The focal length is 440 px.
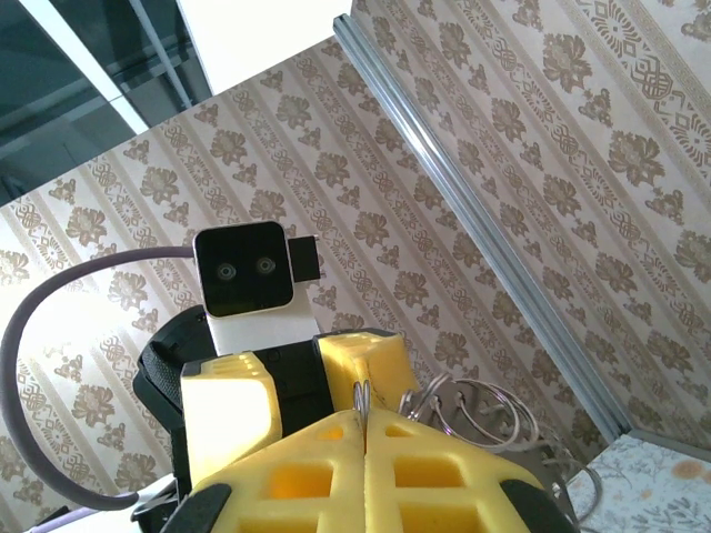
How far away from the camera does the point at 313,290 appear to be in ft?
2.613

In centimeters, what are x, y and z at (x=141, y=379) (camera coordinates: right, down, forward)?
(-13.6, 7.1, 27.0)

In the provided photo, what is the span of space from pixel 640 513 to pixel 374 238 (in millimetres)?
583

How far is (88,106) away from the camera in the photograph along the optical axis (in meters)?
2.823

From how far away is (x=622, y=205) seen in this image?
0.539 metres

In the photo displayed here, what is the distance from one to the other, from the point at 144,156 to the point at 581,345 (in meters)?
0.874

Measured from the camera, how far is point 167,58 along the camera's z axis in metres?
2.612

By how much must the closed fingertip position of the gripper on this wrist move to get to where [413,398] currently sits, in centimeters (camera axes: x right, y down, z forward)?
(1.6, 0.6, 4.4)

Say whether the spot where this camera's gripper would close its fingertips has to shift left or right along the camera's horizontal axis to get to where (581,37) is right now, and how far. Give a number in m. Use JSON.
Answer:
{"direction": "right", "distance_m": 0.237}

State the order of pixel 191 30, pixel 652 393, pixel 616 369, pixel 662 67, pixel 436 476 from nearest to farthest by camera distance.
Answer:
1. pixel 436 476
2. pixel 662 67
3. pixel 652 393
4. pixel 616 369
5. pixel 191 30

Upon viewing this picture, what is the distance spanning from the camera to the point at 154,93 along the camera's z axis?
9.780ft

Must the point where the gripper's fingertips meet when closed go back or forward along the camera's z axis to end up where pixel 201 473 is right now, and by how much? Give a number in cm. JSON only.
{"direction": "forward", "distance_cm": 2.9}

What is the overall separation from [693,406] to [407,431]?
756mm

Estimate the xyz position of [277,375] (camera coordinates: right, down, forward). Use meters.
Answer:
(-0.036, 0.048, 0.191)

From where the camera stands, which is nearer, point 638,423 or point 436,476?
point 436,476

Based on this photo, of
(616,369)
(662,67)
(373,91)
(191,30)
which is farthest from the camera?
(191,30)

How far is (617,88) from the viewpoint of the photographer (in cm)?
45.7

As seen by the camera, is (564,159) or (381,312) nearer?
(564,159)

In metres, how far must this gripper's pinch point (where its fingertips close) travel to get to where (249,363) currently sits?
0.066

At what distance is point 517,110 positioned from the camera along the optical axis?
60.5 centimetres

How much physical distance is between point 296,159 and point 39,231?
462 millimetres

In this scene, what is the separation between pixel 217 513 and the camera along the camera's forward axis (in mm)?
57

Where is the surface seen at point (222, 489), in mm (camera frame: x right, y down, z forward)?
(-20, 32, 63)

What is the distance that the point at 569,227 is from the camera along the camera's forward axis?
0.647m

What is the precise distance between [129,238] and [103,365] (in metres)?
0.222

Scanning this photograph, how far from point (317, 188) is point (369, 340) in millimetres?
692

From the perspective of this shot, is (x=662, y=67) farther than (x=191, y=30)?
No
